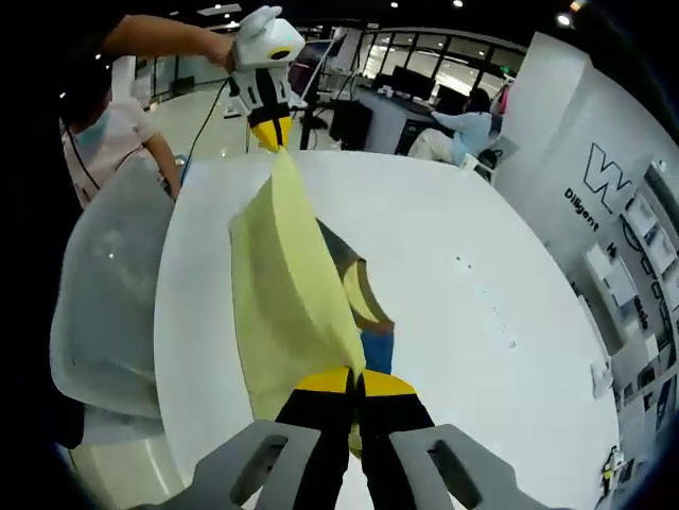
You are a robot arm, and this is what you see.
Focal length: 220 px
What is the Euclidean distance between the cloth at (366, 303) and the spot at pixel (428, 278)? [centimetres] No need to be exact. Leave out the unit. 14
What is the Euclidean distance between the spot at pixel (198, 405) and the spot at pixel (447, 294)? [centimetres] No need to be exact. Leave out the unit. 43
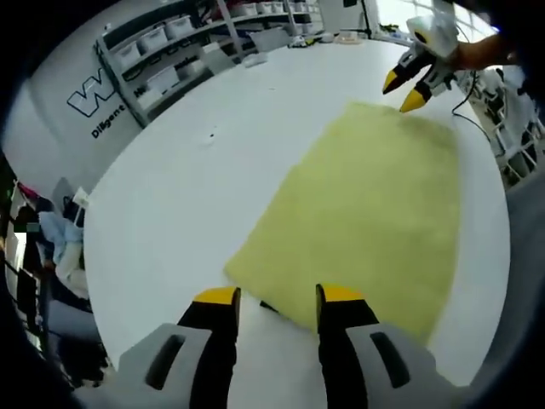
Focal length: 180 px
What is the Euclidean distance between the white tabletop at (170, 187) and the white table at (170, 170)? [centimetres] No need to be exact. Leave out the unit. 6
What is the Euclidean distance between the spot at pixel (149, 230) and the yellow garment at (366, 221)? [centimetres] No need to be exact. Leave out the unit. 31
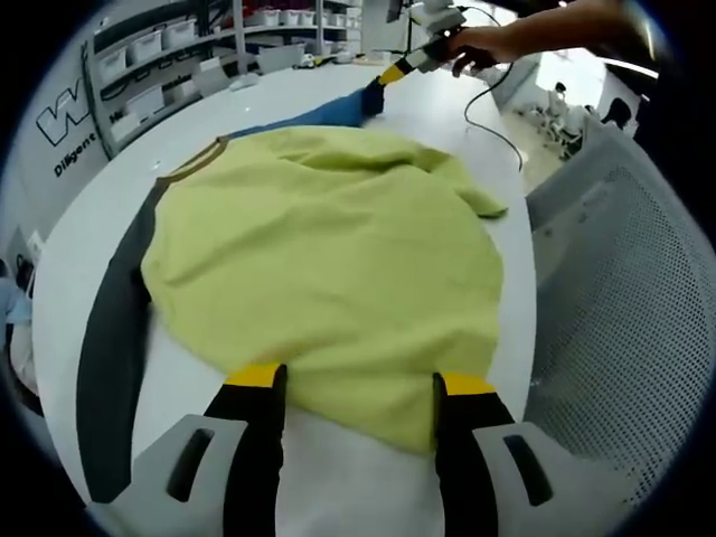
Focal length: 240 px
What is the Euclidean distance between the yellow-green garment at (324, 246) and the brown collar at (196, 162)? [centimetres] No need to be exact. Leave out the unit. 27
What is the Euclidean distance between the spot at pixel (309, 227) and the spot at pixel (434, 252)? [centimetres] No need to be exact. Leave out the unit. 10
